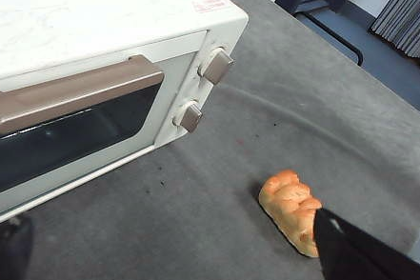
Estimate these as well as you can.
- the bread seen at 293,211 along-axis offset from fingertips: 32.9 centimeters
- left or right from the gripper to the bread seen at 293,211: right
